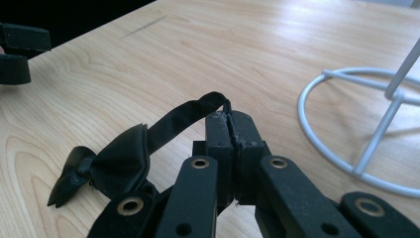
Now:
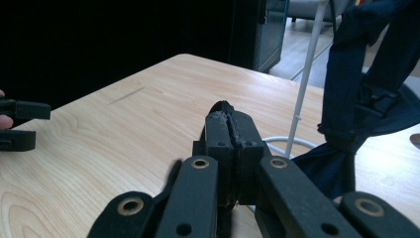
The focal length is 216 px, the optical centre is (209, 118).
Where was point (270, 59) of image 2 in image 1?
out of view
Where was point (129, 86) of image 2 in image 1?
[147, 16]
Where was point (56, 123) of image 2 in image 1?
[65, 59]
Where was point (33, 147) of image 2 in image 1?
[27, 80]
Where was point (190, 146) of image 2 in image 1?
[233, 82]
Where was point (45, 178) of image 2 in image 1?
[54, 121]
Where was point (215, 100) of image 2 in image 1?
[258, 27]
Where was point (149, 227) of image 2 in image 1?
on the gripper
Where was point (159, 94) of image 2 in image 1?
[186, 23]
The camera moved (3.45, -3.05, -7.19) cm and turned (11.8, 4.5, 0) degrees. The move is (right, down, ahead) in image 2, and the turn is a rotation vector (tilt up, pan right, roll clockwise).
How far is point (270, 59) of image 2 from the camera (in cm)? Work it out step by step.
Match in image 1: out of view, so can't triangulate
Depth by eye ~ 188.5 cm
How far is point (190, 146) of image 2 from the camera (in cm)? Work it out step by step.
Match in image 1: (233, 82)
Lens distortion: small
Corrected for the turn = (233, 82) rotated by (-11.8, -4.5, 0) degrees = (216, 127)
Shift in x = 216 - 190 = 26 px
Pixels from centre = 216 - 209 = 7 px
Depth = (focal length * move right - pixels from centre * move ahead) / shift = (216 * 3.45 - 7 * (-7.19)) / 26 = (745.2 - (-50.33)) / 26 = 795.53 / 26 = 30.6 cm
